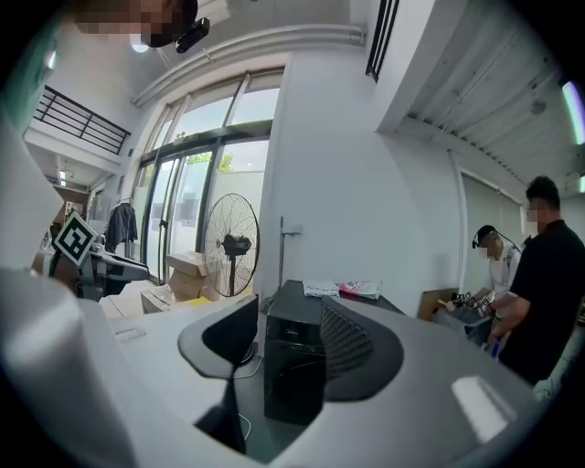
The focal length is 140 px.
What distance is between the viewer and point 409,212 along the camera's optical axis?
1.062 m

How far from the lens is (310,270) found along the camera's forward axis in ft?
3.845

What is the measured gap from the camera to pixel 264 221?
1241 mm

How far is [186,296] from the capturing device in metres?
1.075

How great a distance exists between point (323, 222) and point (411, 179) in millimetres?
1028

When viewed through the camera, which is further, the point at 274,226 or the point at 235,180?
the point at 235,180

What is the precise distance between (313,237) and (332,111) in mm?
1392

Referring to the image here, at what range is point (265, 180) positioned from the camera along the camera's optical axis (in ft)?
4.173

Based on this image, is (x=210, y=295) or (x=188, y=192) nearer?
(x=210, y=295)

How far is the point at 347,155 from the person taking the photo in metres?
1.175

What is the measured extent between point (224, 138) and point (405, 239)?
8.361ft

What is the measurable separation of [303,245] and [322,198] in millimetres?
443

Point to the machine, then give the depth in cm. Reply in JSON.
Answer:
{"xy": [292, 357], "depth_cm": 43.5}

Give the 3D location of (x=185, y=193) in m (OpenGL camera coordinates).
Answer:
(-1.599, 0.559, -1.773)

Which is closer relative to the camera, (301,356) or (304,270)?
(301,356)

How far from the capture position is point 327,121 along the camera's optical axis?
48.08 inches

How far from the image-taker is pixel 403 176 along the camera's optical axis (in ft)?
3.555

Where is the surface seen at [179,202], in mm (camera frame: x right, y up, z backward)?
(-1699, 424, -1773)
